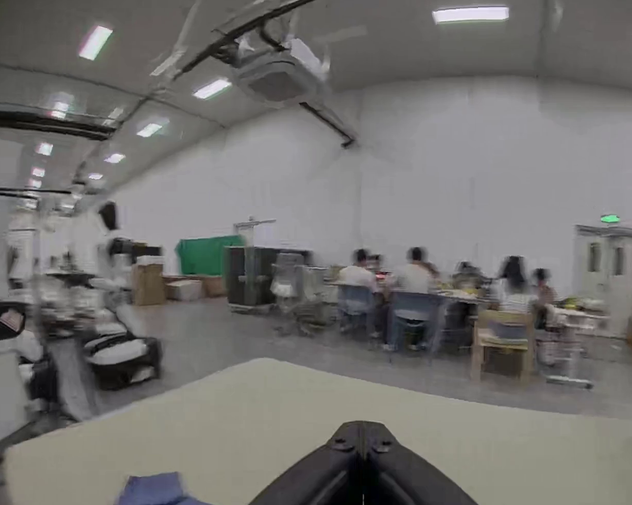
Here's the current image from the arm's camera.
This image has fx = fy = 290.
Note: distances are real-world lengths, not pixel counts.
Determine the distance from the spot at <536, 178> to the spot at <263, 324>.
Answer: The distance is about 5.8 meters.
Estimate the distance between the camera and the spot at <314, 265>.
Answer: Somewhere near 7.1 meters.
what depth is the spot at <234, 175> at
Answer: Looks like 8.9 meters.
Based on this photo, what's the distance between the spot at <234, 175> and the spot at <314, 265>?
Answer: Best guess: 4.1 meters.
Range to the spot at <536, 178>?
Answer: It's about 4.5 meters away.
